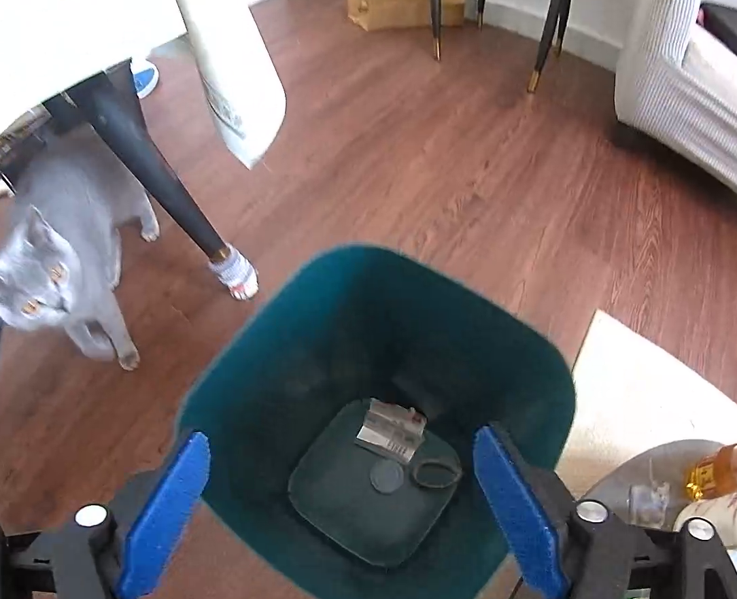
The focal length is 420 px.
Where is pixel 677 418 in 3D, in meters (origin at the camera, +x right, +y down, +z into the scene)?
(0.484, 0.176, 0.498)

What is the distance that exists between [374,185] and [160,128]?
0.617m

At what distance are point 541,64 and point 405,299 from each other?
0.931 meters

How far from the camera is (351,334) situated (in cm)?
40.7

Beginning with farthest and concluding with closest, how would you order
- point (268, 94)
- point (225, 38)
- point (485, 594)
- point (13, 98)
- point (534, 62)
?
point (534, 62)
point (485, 594)
point (268, 94)
point (225, 38)
point (13, 98)

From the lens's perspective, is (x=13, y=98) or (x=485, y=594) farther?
(x=485, y=594)

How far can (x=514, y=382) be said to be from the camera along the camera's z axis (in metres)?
0.320

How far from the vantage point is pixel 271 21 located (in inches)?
52.04

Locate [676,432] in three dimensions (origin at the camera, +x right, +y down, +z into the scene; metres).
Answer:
(0.475, 0.194, 0.486)

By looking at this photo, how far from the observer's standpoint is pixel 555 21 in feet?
2.610

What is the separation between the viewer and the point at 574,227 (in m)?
0.703

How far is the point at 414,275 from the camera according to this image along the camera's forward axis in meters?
0.315

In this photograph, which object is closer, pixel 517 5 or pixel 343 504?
pixel 343 504

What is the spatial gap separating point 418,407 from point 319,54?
1.086m

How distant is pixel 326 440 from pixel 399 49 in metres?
1.129

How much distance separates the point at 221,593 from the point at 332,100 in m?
1.010

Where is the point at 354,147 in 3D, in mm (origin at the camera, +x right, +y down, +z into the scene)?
(-26, -315, 824)

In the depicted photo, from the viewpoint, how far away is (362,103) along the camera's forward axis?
92.5cm

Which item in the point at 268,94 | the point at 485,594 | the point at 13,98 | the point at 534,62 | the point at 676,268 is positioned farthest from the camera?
the point at 534,62

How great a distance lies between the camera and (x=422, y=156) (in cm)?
80.7

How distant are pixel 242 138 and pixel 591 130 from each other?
916 mm

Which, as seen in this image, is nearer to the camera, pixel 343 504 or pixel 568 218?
pixel 343 504

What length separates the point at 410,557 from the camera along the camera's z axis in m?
0.418
